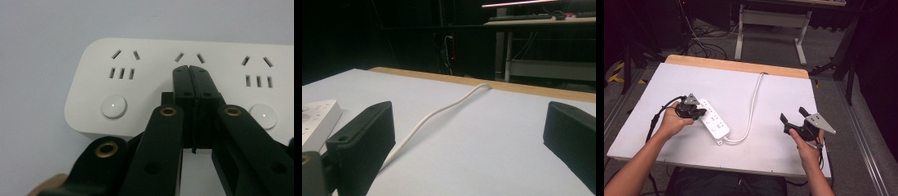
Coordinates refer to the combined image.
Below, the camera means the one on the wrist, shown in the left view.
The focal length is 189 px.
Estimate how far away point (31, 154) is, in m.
0.130
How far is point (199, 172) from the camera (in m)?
0.120
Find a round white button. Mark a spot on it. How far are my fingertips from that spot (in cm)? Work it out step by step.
Where the fingertips would meet: at (192, 102), depth ≈ 11.2 cm
Round white button: at (114, 106), depth ≈ 10.8 cm
Forward = object depth − fingertip depth = 10.8 − 11.2 = -0.4 cm
Right of the fingertips ≈ -4.5 cm
Down from the fingertips ≈ 0.2 cm
Total distance = √(forward² + right² + down²) = √((-0.4)² + (-4.5)² + 0.2²) = 4.5 cm
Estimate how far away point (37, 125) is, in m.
0.139
